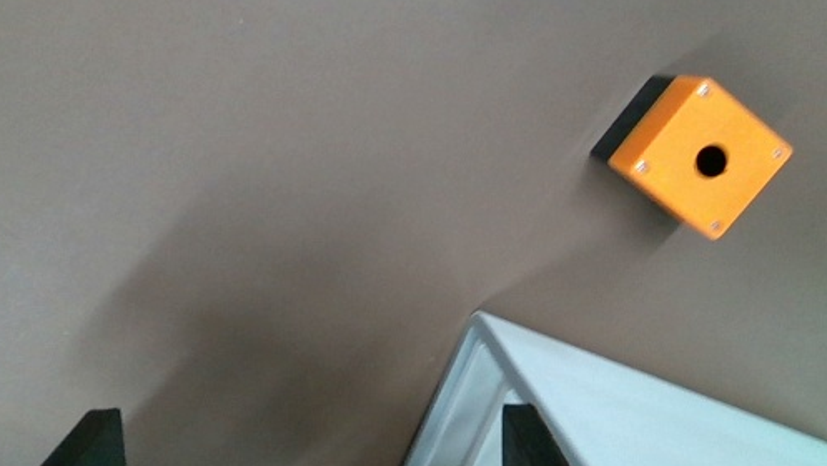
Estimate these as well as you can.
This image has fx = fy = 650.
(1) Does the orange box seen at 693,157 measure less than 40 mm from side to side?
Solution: no
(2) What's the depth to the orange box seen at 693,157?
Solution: ~395 mm
